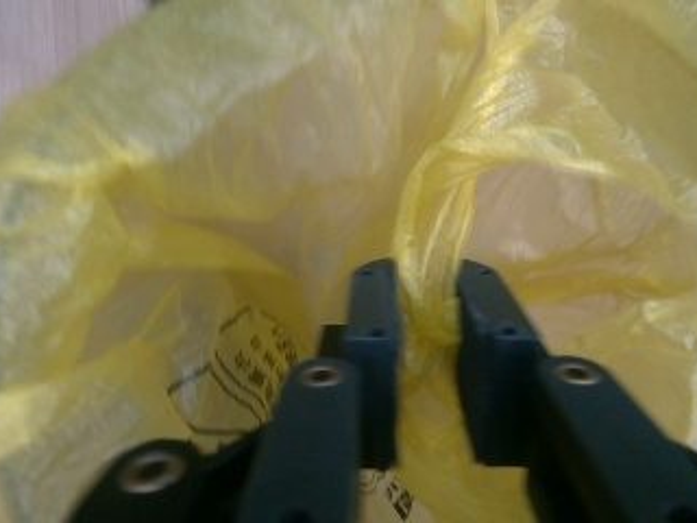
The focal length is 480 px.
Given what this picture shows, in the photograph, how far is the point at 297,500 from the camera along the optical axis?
48 millimetres

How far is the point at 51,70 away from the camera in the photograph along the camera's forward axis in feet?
0.854

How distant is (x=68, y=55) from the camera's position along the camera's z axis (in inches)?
10.50

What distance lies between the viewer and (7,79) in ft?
0.827

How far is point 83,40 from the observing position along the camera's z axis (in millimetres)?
272
